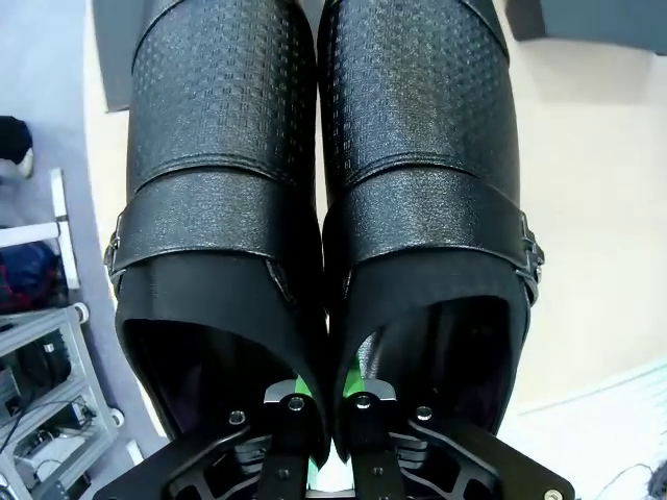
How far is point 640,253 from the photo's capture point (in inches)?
13.24

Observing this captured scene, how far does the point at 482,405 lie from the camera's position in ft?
0.391

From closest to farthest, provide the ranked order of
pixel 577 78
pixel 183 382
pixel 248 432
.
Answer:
1. pixel 248 432
2. pixel 183 382
3. pixel 577 78

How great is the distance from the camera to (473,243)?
0.097 metres

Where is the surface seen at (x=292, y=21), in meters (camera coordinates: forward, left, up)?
(0.119, 0.015, 0.086)

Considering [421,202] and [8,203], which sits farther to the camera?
[8,203]

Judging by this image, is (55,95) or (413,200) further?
(55,95)

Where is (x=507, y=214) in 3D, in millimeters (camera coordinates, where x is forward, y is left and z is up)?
(103, -52, 12)

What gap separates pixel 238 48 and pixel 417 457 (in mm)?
140

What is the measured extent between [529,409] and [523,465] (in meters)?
0.368

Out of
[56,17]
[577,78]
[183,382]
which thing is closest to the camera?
[183,382]

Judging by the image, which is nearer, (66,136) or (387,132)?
(387,132)

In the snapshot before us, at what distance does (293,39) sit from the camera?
11.9 cm

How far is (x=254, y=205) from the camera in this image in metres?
0.103

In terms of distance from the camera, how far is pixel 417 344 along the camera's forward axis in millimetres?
137

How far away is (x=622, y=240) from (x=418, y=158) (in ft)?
1.248

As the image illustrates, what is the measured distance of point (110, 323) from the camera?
137.3cm

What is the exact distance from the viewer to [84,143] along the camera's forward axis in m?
1.260

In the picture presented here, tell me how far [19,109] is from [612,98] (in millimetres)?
2109

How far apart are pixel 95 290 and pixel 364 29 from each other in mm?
1605

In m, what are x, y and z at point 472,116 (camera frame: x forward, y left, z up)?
(0.109, -0.045, 0.044)

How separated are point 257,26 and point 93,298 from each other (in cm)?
160.6

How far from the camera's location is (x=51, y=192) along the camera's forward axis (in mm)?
1302
